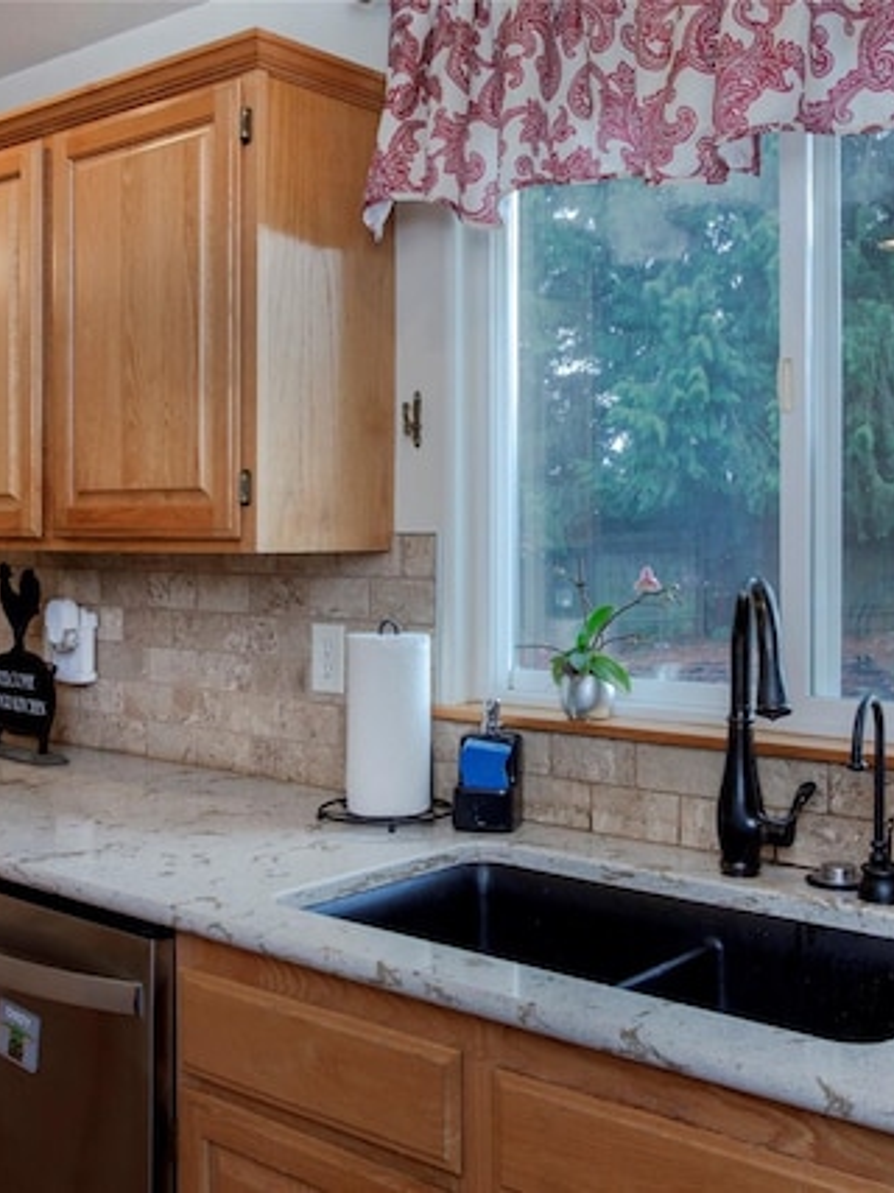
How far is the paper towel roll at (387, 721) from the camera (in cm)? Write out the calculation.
Edge pixels: (388, 626), (387, 818)
Physical span ≈ 30.7 cm
Span in the image = √((388 - 387)² + (818 - 626)²) = 192 px
Focal length ≈ 1270 px
Distance = focal length × physical span / span in the image = 1270 × 30.7 / 192 = 203.1 cm
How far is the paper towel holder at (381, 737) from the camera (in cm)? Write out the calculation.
Edge pixels: (391, 619), (368, 824)
Physical span ≈ 33.1 cm
Span in the image = √((391 - 368)² + (824 - 619)²) = 206 px
Distance = focal length × physical span / span in the image = 1270 × 33.1 / 206 = 204.1 cm
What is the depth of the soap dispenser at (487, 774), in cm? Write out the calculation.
Edge pixels: (491, 700), (487, 833)
Physical span ≈ 20.6 cm
Span in the image = √((491 - 487)² + (833 - 700)²) = 133 px
Distance = focal length × physical span / span in the image = 1270 × 20.6 / 133 = 196.7 cm
